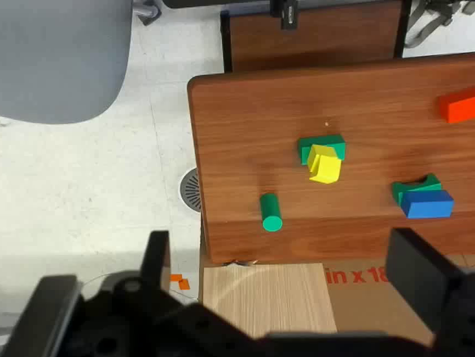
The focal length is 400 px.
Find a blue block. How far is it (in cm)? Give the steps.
Pixel: (425, 204)
Edge pixels: (426, 190), (427, 218)
Span in the image = √((427 − 426)² + (218 − 190)²) = 28 px
True span ≈ 4.2 cm
Depth = focal length × true span / span in the image = 400 × 4.2 / 28 = 60.0 cm
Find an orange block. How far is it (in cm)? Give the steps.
Pixel: (469, 103)
Edge pixels: (466, 89), (474, 117)
Span in the image = √((474 − 466)² + (117 − 89)²) = 29 px
True span ≈ 3.9 cm
Depth = focal length × true span / span in the image = 400 × 3.9 / 29 = 53.8 cm
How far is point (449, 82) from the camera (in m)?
0.531
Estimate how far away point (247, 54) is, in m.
1.267
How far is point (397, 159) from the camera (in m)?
0.599
